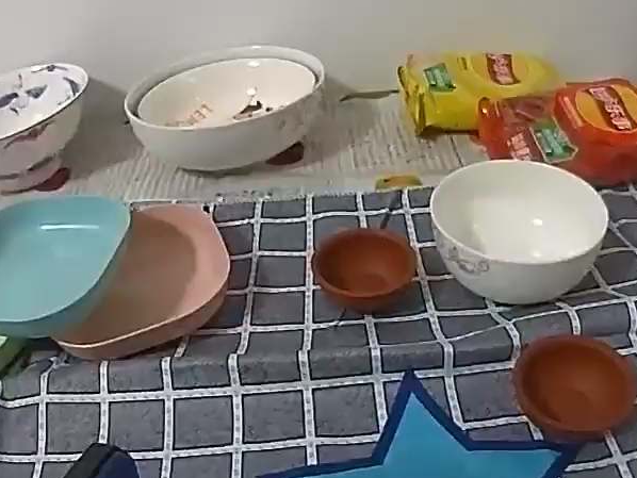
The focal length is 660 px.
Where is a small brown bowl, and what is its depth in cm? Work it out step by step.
Position in the image: (574, 386)
Opposite edges: (513, 387), (636, 387)
Size in pixels = 636 - 513 = 123 px
True size ~ 7.3 cm
Depth = focal length * true size / size in pixels = 660 * 7.3 / 123 = 39.2 cm
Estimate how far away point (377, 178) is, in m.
0.566
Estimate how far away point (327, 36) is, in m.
0.693
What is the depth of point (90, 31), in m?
0.633
